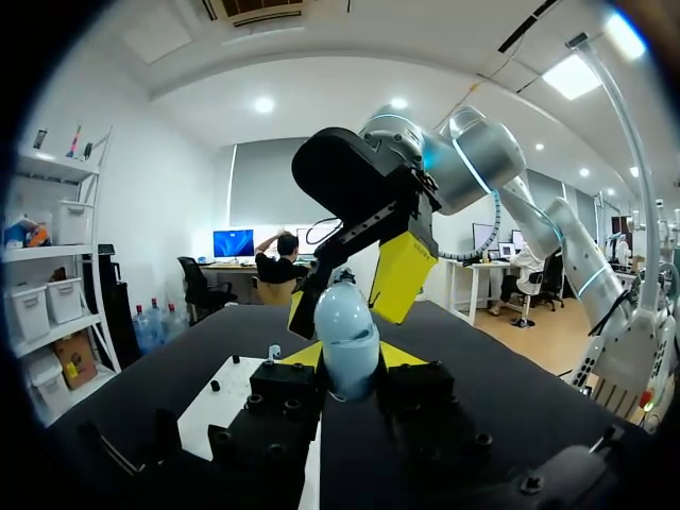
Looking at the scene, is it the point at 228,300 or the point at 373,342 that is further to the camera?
the point at 228,300

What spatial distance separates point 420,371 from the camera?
3.09 inches

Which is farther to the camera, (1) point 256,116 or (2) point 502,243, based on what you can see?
(2) point 502,243

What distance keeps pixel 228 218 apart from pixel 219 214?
0.606 ft

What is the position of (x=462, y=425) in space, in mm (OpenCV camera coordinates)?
(36, 53, 50)

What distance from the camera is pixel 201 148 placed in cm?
225.5

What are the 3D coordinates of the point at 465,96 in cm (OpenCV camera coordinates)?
(117.8, -166.8, 160.6)

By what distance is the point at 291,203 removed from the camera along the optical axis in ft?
9.009

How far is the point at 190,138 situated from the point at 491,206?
4.160 meters

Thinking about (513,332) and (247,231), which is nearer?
(513,332)

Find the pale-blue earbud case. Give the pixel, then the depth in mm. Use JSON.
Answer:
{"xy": [347, 333], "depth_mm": 88}

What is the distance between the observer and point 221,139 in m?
2.431

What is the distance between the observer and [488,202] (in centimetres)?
266.6

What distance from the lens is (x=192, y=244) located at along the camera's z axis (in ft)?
7.625

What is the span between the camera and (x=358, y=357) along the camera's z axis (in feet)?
0.287

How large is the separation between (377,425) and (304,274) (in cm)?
156.1

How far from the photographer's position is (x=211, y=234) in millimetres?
2737

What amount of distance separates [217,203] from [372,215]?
3260 millimetres
